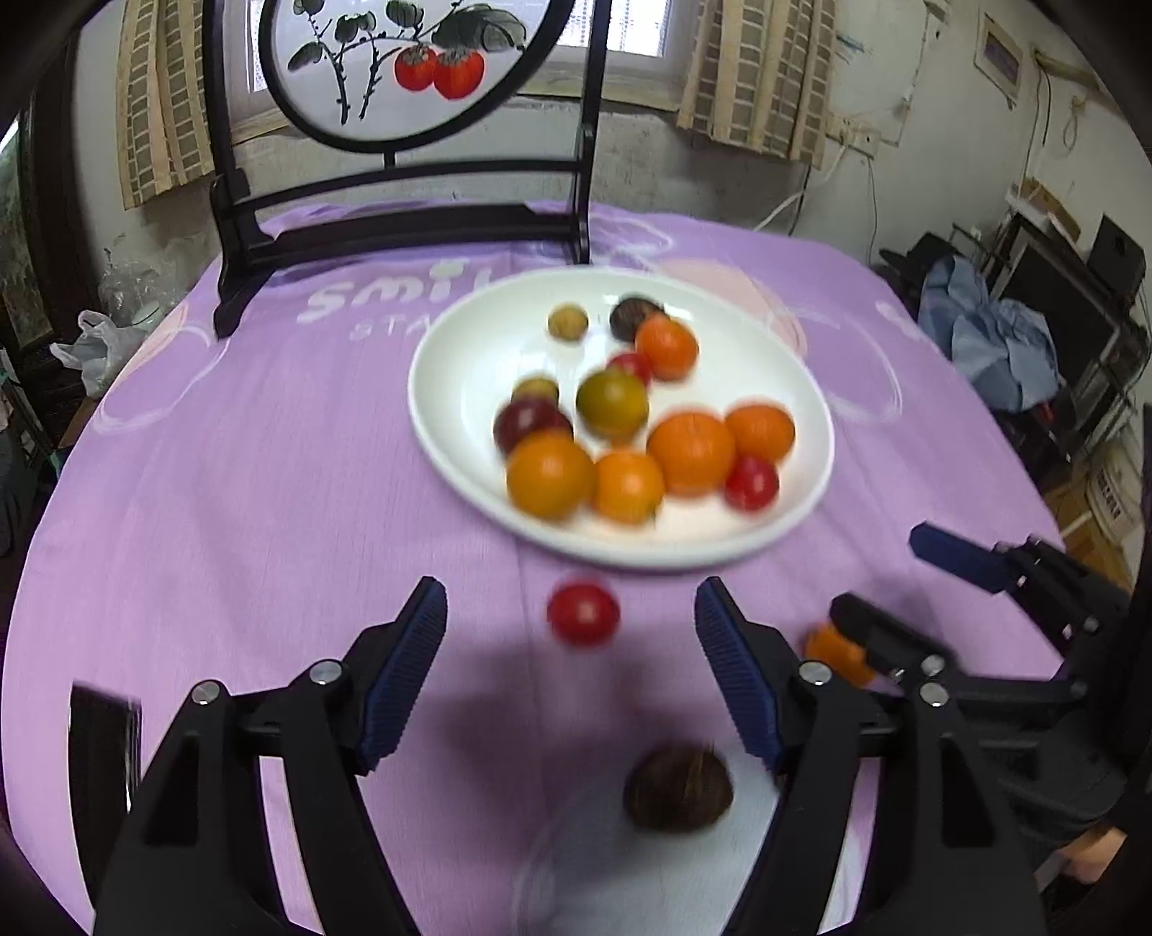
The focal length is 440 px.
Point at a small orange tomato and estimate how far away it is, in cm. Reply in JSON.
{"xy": [666, 343], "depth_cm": 26.3}
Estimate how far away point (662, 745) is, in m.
0.155
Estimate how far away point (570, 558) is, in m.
0.206
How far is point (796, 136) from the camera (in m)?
0.616
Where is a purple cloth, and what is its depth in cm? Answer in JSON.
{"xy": [250, 505], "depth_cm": 20.2}
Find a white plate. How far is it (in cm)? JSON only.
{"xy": [494, 339], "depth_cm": 28.8}
